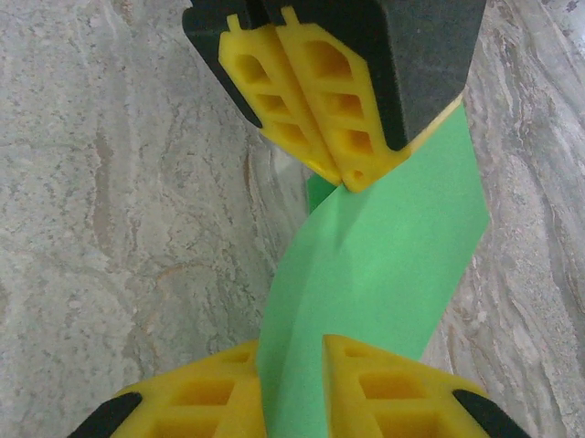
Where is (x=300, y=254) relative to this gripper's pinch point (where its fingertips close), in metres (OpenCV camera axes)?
(0.001, -0.025, 0.011)

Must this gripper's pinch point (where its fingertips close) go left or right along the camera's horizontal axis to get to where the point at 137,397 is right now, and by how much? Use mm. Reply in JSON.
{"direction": "left", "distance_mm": 29}

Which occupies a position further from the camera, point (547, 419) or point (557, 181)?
point (557, 181)

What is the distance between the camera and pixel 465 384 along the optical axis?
0.066 meters

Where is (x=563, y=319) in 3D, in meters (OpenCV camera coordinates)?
(0.178, 0.067, 0.234)

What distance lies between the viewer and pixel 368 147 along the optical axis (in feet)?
0.307

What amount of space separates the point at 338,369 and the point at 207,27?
0.272 feet

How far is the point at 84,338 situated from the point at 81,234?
3.4 cm

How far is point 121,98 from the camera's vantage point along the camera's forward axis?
141 millimetres

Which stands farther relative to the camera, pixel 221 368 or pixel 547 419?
pixel 547 419

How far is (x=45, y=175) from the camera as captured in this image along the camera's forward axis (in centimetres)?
11.9

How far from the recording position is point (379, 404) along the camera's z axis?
6.0cm

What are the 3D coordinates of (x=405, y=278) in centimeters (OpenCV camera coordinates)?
(4.8, 2.6, 15.3)

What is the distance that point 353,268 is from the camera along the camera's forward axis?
0.415 feet

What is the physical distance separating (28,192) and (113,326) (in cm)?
5.2

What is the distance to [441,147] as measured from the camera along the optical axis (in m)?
0.177

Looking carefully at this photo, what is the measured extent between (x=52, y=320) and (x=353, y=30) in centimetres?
11.4

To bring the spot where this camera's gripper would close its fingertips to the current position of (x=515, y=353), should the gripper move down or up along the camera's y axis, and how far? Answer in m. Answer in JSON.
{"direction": "down", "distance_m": 0.041}

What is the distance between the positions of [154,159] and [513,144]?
0.278m

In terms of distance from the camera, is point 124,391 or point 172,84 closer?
point 124,391

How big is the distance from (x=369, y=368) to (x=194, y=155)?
11.0cm

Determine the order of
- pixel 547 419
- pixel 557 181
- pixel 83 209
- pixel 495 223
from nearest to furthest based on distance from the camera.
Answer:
pixel 83 209 → pixel 547 419 → pixel 495 223 → pixel 557 181

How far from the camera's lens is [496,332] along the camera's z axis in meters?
0.198

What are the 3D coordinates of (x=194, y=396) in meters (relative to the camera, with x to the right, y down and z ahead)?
(-0.020, 0.036, 0.072)

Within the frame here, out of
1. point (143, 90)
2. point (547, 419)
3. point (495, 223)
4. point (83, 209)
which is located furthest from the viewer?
point (495, 223)

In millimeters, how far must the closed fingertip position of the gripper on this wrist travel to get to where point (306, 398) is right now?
23

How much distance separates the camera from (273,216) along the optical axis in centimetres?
15.6
